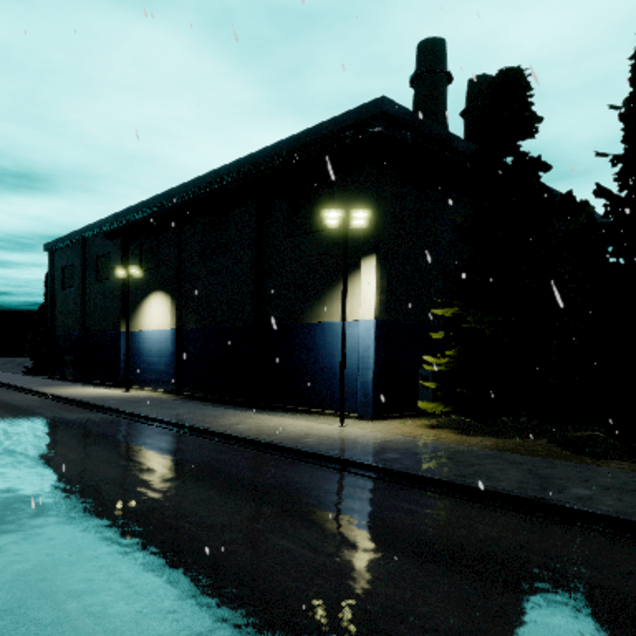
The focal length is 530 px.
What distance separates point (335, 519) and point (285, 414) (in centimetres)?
1858

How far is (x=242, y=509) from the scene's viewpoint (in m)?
11.2

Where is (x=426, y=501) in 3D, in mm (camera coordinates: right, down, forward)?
(2587, 4417, 12283)

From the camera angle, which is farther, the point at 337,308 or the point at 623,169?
the point at 337,308

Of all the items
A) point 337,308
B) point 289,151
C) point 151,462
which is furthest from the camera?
point 289,151

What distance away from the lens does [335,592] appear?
7253 millimetres

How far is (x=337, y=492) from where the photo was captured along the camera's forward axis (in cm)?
1284

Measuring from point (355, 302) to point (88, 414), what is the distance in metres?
15.5

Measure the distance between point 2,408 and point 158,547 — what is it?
26063mm

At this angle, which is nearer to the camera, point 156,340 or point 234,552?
point 234,552

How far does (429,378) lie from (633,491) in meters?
18.8

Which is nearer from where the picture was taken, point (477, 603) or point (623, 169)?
point (477, 603)

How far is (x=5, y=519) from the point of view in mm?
10112

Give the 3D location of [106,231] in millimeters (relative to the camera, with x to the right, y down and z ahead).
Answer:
(-19241, -7595, 48986)

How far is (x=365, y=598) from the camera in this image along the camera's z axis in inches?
278

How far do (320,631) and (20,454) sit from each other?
14.3 metres

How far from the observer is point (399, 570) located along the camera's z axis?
26.6 ft

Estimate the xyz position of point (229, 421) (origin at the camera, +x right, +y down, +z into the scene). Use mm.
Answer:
(-4137, 4925, 24172)

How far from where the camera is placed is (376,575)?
25.8ft

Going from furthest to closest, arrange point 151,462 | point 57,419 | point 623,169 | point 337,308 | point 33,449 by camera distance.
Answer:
point 337,308, point 57,419, point 623,169, point 33,449, point 151,462

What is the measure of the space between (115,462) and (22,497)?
13.4 ft

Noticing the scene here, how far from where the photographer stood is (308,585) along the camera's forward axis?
7.45 meters

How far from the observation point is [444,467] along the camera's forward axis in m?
14.9
